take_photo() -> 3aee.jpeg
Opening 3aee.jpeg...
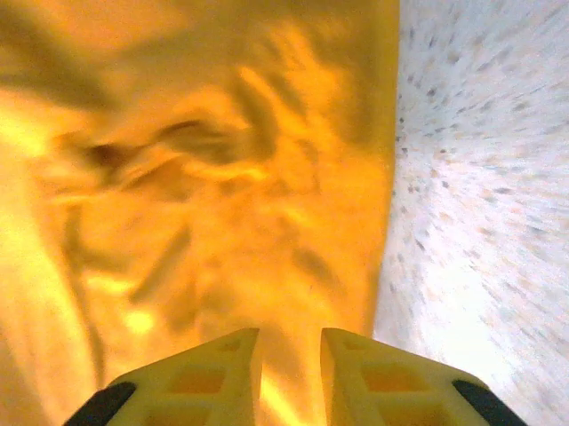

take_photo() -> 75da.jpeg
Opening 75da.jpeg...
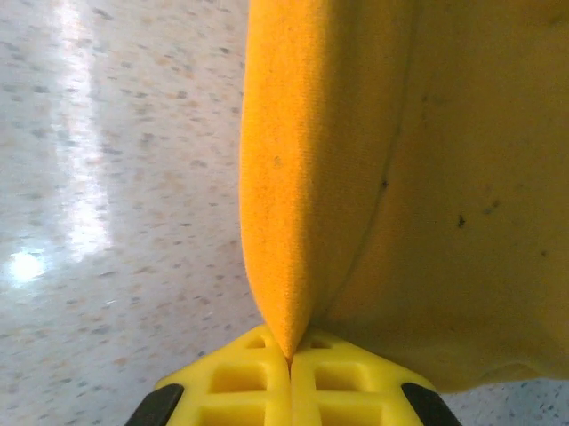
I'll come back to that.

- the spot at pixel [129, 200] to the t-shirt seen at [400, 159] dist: 10 cm
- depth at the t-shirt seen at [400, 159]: 13 cm
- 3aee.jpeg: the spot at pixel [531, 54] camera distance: 12 cm
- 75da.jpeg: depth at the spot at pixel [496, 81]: 13 cm
